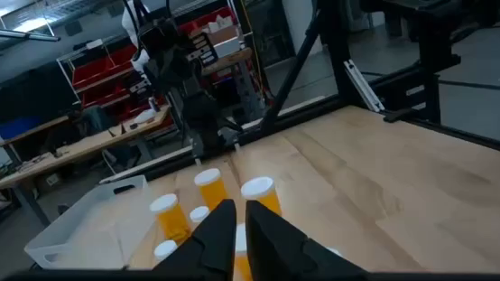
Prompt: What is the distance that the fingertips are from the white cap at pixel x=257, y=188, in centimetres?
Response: Approximately 27.8 cm

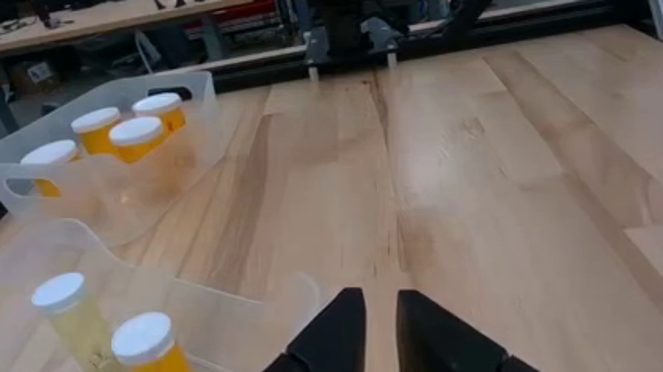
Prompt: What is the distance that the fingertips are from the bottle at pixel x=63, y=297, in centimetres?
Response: Approximately 21.2 cm

